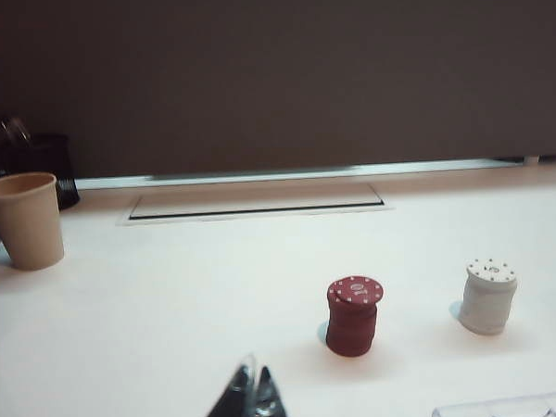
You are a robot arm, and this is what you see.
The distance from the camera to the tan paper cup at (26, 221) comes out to 18.3 in.
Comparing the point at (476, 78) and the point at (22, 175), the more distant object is the point at (476, 78).
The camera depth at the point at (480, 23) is 25.3 in.
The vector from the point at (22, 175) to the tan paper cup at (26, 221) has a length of 3.0 in.
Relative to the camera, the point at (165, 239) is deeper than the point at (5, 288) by 3.6 in.
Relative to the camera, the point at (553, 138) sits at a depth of 28.9 in.
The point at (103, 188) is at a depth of 28.8 in.
